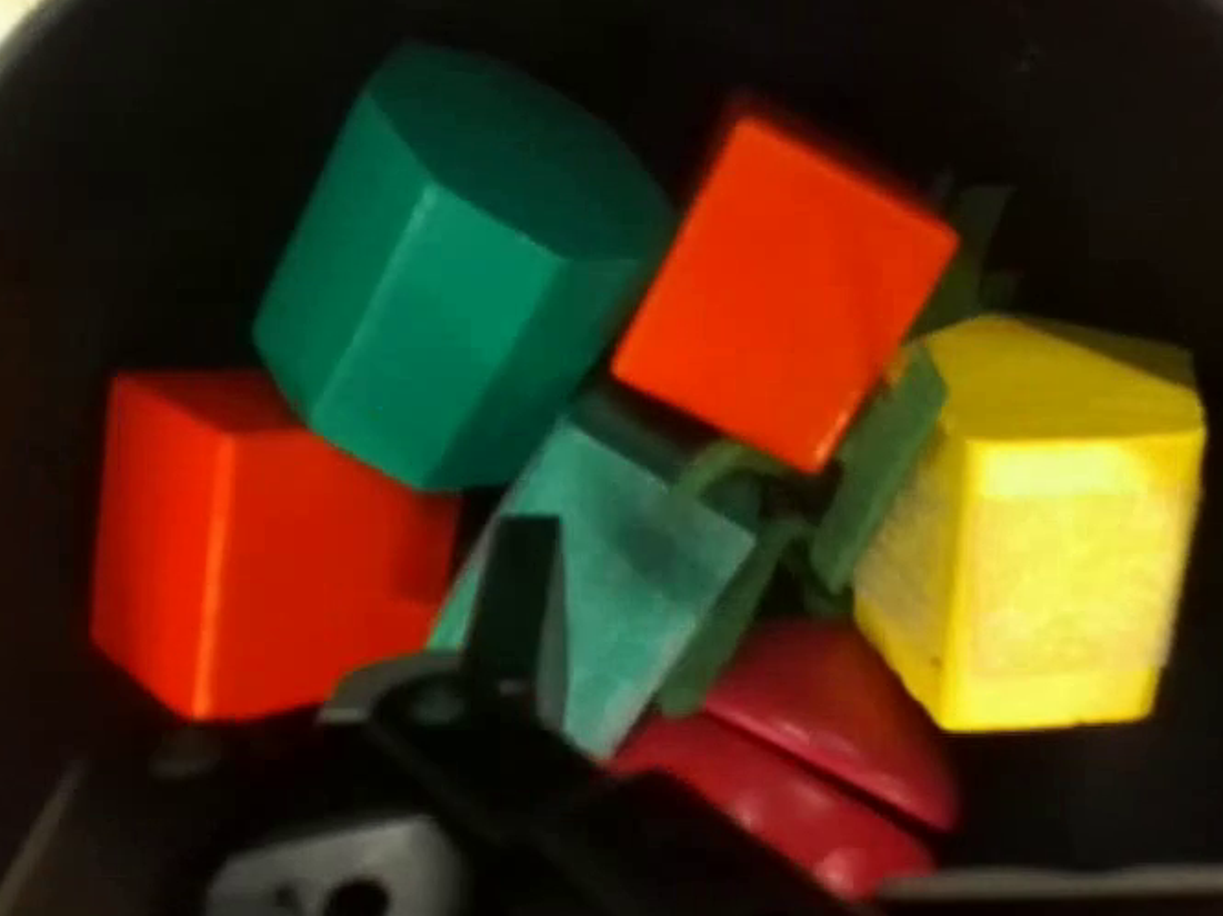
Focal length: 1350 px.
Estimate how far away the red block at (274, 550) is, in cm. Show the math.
Actual size: about 4.3 cm
Endpoints: (96, 533), (451, 567)
Size in the image = sqrt((451 - 96)^2 + (567 - 533)^2) = 357 px
Distance from the camera = focal length * actual size / size in the image = 1350 * 4.3 / 357 = 16.3 cm
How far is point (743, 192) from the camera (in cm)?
14.5
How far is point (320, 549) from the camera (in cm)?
16.3
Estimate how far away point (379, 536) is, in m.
0.169
